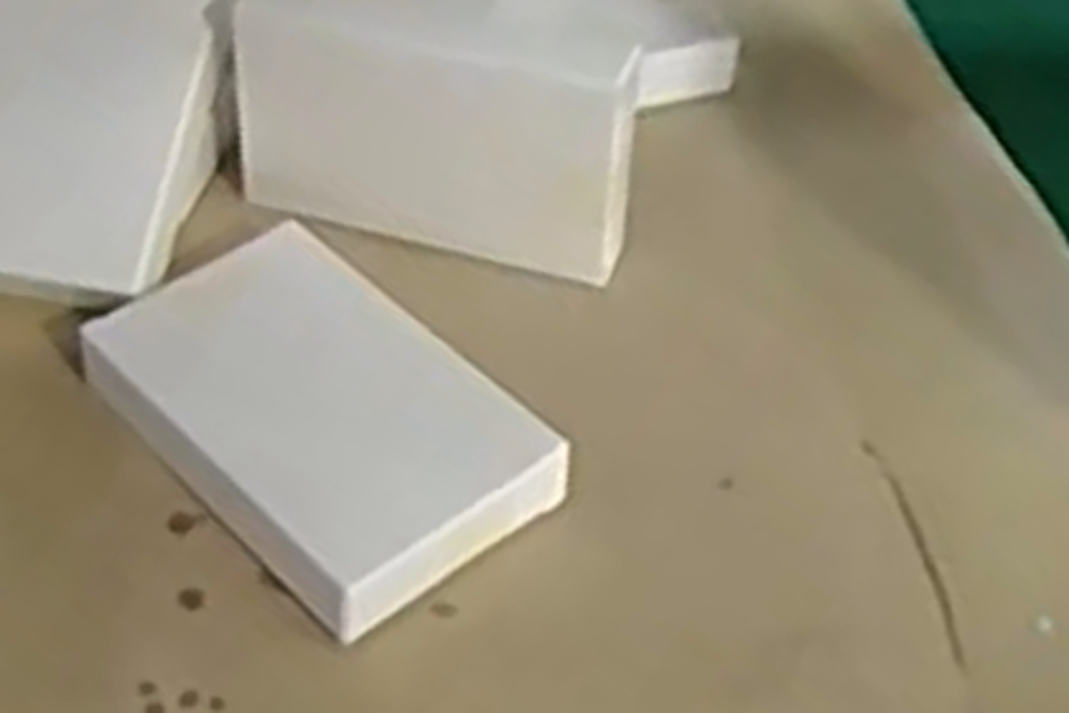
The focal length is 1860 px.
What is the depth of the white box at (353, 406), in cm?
47.9
